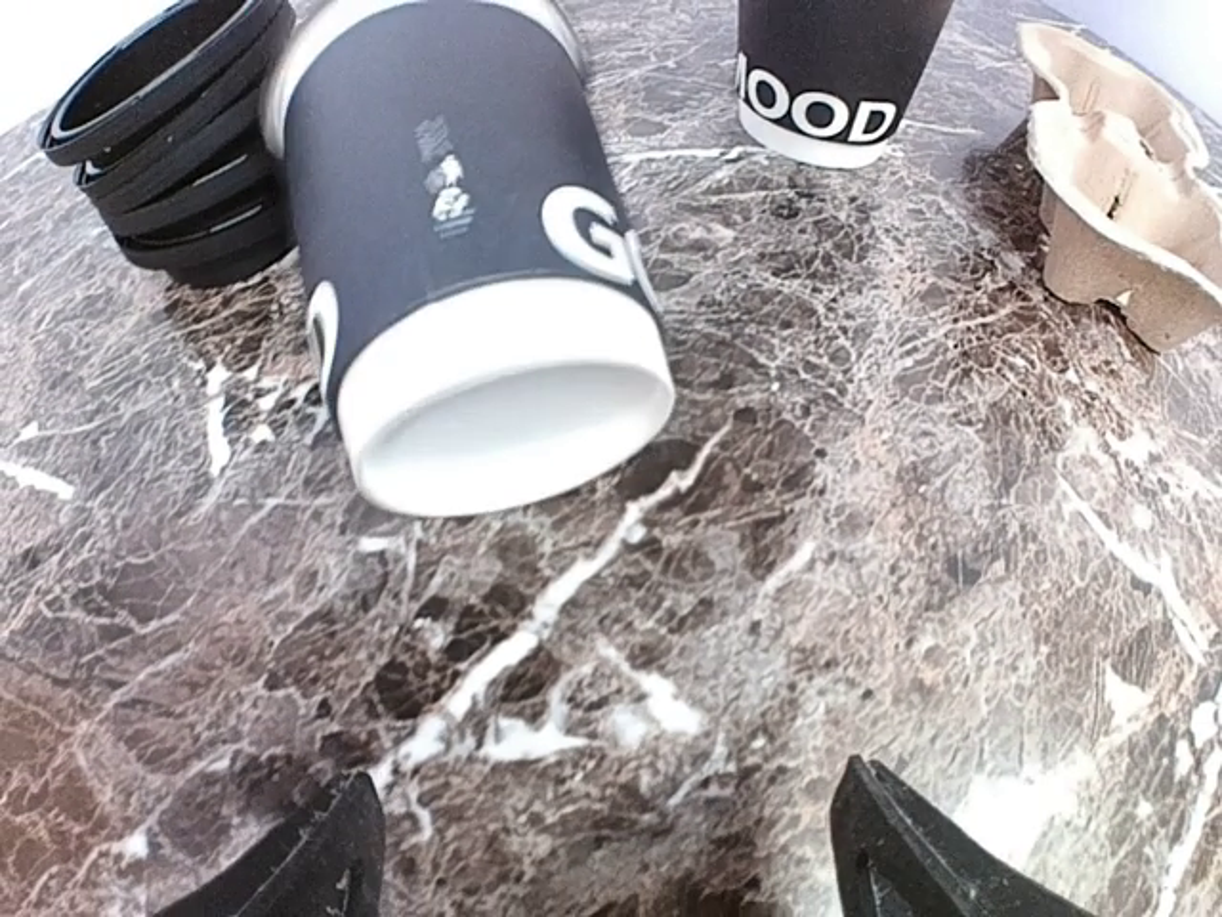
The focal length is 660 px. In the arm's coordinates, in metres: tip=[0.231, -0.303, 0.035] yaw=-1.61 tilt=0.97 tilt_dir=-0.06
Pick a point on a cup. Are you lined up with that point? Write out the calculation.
Cup: pixel (449, 191)
Spot straight below the gripper: (606, 812)
Offset right in the picture ≈ -0.027 m
Offset up in the picture ≈ 0.090 m
Picture right, in the arm's axes = (cos(yaw), sin(yaw)) = (cos(-1.61), sin(-1.61)) = (-0.039, -0.999)
Picture up, in the arm's axes = (-sin(yaw), cos(yaw)) = (0.999, -0.039)
Move = offset right × picture right + offset up × picture up = -0.027 × (-0.039, -0.999) + 0.090 × (0.999, -0.039) = (0.091, 0.023) m
Target = tip + move = (0.231, -0.303) + (0.091, 0.023) = (0.322, -0.280) m
Distance to move = √(0.091² + 0.023²) = 0.094 m
Lined up (within 0.02 m)? 0.094 ≥ 0.02, so no
